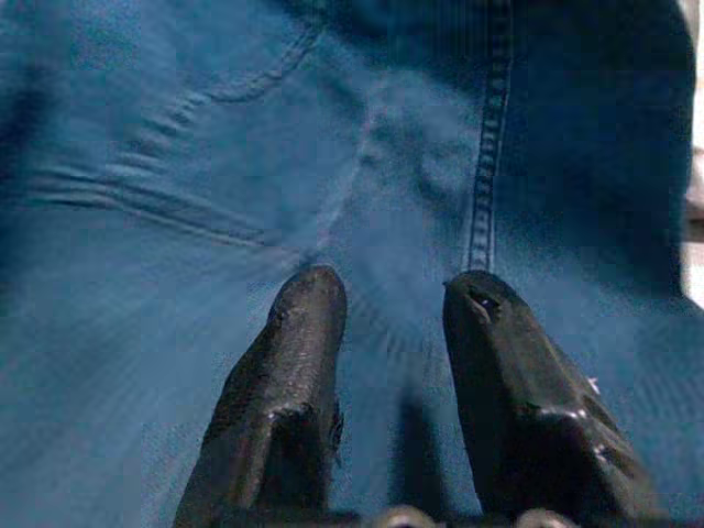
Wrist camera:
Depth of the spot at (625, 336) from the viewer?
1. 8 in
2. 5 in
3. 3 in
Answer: 2
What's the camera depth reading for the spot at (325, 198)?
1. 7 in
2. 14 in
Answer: 1
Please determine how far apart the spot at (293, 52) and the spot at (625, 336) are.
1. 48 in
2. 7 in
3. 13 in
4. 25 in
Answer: 2
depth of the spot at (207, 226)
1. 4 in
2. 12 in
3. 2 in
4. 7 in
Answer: 4
